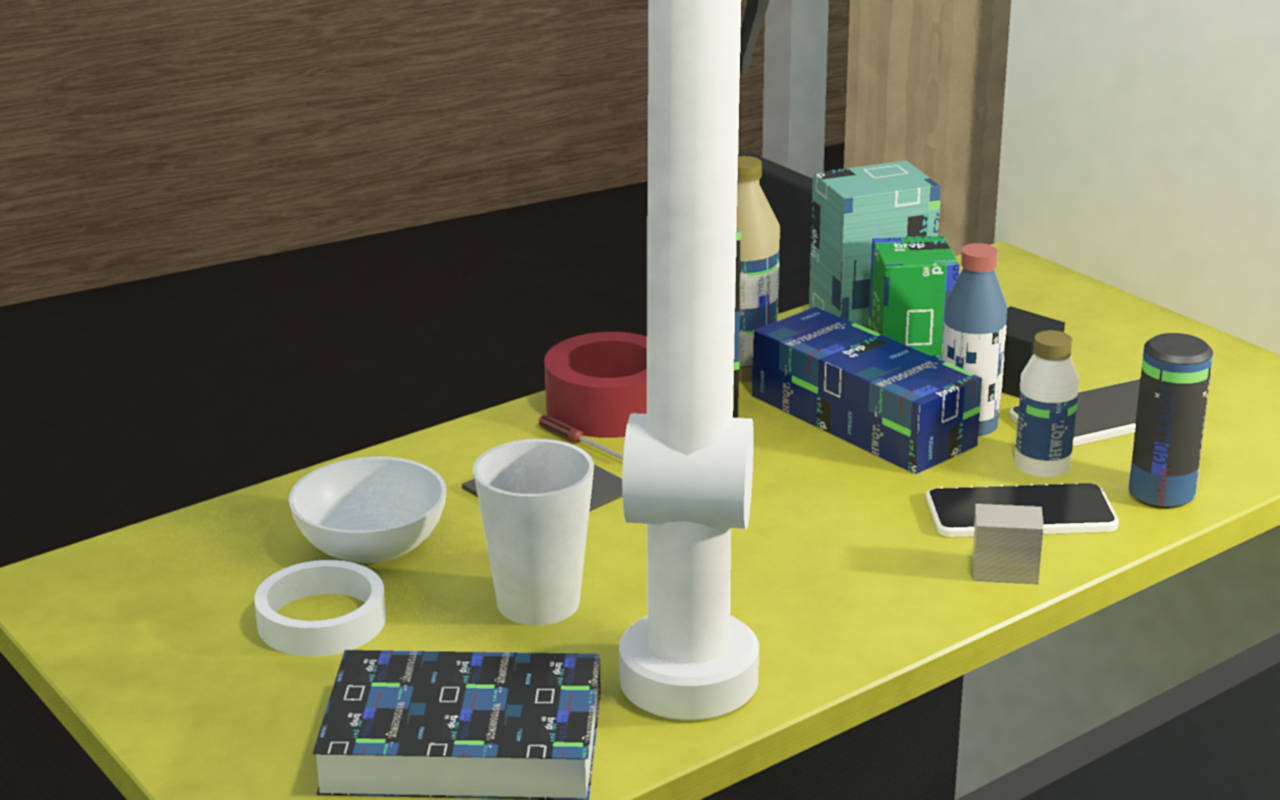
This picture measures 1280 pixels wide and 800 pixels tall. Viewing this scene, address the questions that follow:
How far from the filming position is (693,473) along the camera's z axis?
133.8 centimetres

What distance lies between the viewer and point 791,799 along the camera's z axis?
287.0cm

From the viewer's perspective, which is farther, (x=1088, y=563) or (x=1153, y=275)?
(x=1153, y=275)

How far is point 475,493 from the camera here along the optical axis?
169.1 centimetres

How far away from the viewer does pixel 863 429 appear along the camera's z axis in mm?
1750

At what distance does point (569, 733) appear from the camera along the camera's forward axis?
1.343 metres

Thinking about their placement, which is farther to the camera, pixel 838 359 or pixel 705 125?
pixel 838 359

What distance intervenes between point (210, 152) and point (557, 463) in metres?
3.136

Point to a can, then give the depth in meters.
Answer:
[1170, 419], 1.625 meters

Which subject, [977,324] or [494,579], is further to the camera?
[977,324]

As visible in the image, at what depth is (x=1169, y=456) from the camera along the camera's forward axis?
1.638 m

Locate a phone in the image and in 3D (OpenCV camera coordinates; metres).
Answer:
[1054,501], at (0.330, 0.081, 1.659)

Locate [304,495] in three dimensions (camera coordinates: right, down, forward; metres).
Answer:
(-0.261, 0.074, 1.624)

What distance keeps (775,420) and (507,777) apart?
1.857 feet

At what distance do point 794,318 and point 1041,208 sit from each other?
40.2 cm

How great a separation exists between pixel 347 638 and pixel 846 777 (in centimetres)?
155.2

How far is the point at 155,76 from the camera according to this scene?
14.333 ft

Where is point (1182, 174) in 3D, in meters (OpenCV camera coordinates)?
(0.508, -0.211, 1.953)

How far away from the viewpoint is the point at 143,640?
1.506m
